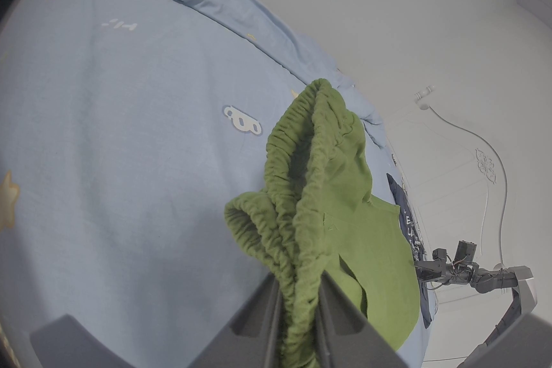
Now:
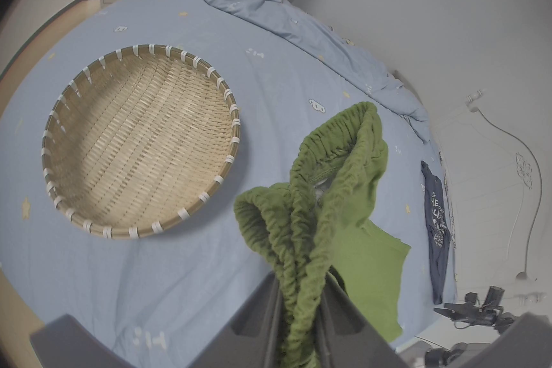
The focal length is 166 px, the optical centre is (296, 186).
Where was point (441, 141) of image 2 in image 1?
[392, 142]
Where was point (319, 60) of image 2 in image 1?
[248, 42]
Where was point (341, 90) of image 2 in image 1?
[286, 87]
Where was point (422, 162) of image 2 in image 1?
[388, 175]
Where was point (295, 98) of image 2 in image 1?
[185, 108]
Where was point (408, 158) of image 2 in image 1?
[378, 177]
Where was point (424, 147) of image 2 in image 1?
[381, 153]
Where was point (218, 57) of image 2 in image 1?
out of view
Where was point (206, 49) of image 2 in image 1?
out of view
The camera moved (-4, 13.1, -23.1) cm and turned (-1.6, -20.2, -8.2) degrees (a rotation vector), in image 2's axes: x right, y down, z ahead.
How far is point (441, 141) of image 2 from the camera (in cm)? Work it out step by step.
In image 1: (392, 142)
Lens distortion: too large to triangulate
Depth by eye ≈ 102.2 cm
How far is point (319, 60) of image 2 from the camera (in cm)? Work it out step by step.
In image 1: (248, 42)
Lens distortion: too large to triangulate
Depth by eye ≈ 52.4 cm
